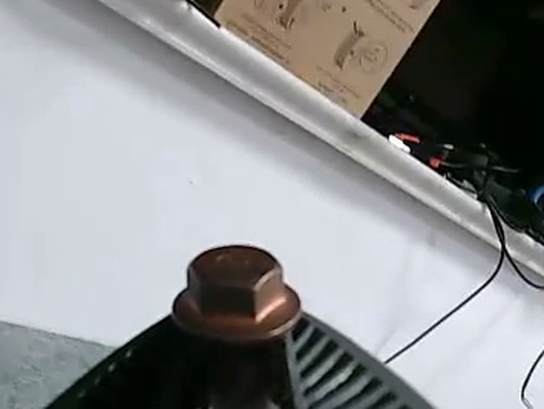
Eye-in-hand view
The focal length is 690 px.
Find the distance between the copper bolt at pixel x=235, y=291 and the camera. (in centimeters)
Close to 10.6 cm.
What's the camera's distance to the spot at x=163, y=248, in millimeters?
It's 548 mm away.
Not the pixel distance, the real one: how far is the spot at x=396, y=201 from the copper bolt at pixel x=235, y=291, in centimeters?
Somewhere around 58.2 cm.
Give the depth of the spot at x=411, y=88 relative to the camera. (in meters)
0.788 m.
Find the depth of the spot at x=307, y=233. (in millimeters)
Around 629 mm.
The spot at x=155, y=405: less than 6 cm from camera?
nope
